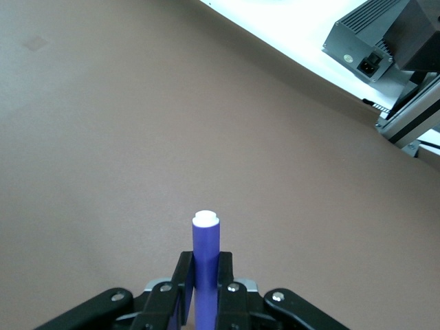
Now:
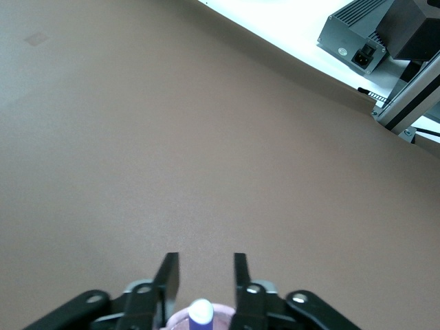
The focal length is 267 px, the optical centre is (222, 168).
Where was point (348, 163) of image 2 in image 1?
[350, 178]
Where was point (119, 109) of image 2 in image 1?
[120, 120]
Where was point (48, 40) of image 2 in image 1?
[48, 45]
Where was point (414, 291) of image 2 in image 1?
[412, 312]
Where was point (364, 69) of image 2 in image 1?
[370, 77]
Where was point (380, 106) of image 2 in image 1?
[384, 118]
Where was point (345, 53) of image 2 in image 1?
[351, 60]
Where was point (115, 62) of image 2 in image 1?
[116, 69]
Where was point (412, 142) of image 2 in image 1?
[416, 156]
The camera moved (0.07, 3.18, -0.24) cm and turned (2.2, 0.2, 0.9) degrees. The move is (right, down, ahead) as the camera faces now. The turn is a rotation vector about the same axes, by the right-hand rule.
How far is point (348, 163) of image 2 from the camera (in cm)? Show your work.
Match in image 1: (350, 178)
Lens distortion: small
Corrected for the turn = (350, 178) rotated by (-2.2, -0.2, -0.9) degrees = (349, 186)
Disparity in y = 186 - 163 = 23 px
Pixels from centre = 186 - 168 = 18 px
Depth = (focal length · move down - pixels from centre · move ahead) / disparity = (267 · 3.18 - 18 · (-0.24)) / 23 = (849.06 - (-4.32)) / 23 = 853.38 / 23 = 37.1 cm
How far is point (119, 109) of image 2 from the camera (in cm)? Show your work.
Match in image 1: (120, 120)
Lens distortion: small
Corrected for the turn = (120, 120) rotated by (-2.2, -0.2, -0.9) degrees = (119, 132)
Disparity in y = 132 - 109 = 23 px
Pixels from centre = 132 - 168 = -36 px
Depth = (focal length · move down - pixels from centre · move ahead) / disparity = (267 · 3.18 - (-36) · (-0.24)) / 23 = (849.06 - 8.64) / 23 = 840.42 / 23 = 36.5 cm
